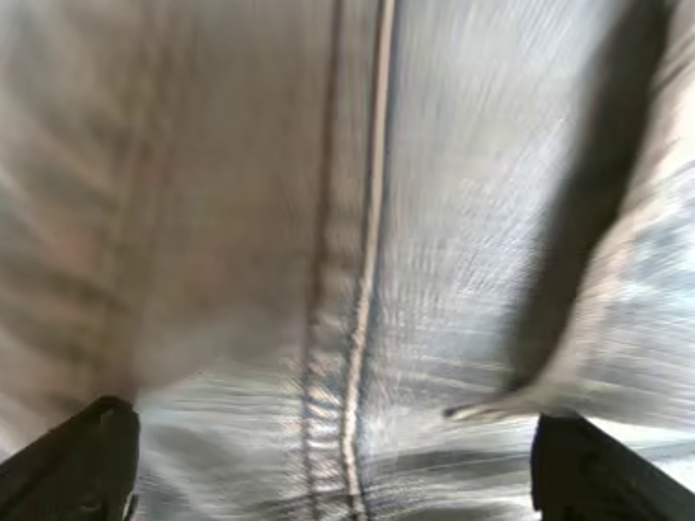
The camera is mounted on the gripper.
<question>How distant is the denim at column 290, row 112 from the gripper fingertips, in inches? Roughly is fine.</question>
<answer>Looks like 2 in.</answer>
